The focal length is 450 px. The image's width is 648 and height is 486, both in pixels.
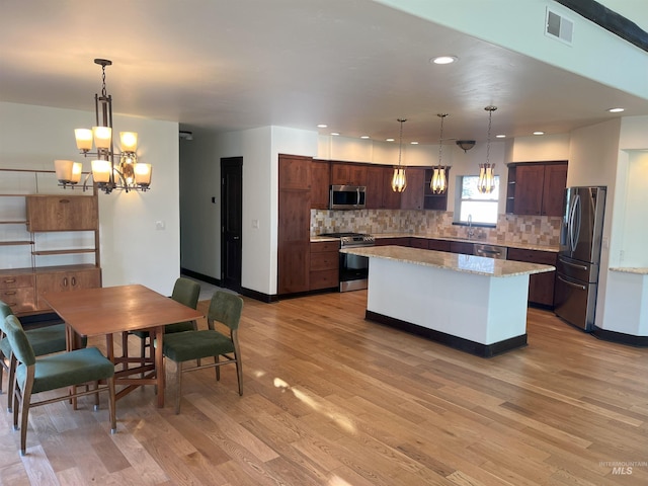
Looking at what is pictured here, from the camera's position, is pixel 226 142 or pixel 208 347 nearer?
pixel 208 347

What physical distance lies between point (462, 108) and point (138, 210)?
426 centimetres

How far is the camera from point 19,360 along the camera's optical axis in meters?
2.85

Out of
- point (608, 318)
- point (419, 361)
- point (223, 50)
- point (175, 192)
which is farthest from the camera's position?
point (175, 192)

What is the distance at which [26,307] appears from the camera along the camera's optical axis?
16.5 ft

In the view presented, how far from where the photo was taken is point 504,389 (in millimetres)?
3902

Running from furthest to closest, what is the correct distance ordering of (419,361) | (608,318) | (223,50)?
1. (608,318)
2. (419,361)
3. (223,50)

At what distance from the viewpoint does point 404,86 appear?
3.95 metres

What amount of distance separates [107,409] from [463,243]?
239 inches

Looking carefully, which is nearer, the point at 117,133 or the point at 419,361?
the point at 419,361

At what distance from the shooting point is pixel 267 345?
4871 mm

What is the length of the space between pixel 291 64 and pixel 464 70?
1.30 metres

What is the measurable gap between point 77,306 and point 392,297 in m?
3.49

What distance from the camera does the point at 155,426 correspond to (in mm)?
3160

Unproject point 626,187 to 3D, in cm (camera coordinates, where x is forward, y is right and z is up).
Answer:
(525, 350, 64)

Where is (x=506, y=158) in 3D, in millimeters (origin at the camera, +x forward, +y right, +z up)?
(7418, 2993, 1385)

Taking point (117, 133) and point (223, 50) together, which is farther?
point (117, 133)

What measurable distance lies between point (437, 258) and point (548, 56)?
8.43 ft

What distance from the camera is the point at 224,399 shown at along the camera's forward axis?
3.59 m

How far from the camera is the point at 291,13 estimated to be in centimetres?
242

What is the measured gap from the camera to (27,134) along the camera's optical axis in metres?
5.18

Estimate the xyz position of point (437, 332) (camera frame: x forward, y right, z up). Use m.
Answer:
(5.11, 1.28, -1.01)

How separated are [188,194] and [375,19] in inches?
264
